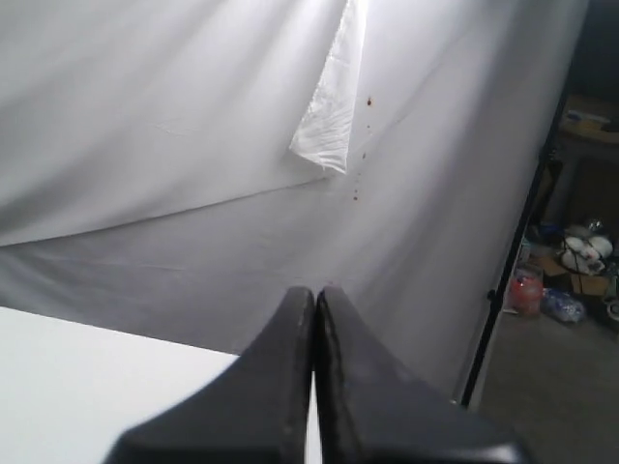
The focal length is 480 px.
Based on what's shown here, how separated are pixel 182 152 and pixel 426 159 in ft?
2.14

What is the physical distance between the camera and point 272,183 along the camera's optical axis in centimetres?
129.8

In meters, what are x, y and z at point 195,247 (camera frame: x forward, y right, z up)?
(1.348, -0.318, -0.104)

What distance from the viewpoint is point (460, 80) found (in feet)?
4.03

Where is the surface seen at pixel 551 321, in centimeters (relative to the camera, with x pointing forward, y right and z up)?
(321.0, 162.4, -73.5)

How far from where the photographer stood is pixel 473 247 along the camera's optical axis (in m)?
1.36

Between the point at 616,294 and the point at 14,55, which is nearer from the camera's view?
the point at 14,55

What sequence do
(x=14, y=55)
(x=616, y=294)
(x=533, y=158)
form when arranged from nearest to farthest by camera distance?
1. (x=14, y=55)
2. (x=533, y=158)
3. (x=616, y=294)

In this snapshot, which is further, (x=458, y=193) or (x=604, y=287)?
(x=604, y=287)

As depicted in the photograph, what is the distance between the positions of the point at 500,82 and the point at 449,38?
176 millimetres

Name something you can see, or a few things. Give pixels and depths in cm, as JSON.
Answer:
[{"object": "creased pale cloth backdrop", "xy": [175, 145], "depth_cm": 125.1}]

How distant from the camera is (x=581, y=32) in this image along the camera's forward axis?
3.901ft

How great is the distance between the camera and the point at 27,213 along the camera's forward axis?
4.256 feet

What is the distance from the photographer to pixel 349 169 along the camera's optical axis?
1.30m

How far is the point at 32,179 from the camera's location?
4.143 feet

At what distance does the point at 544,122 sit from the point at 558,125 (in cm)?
3.6

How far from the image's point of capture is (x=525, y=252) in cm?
323.4

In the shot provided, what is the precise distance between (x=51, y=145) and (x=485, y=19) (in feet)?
3.72
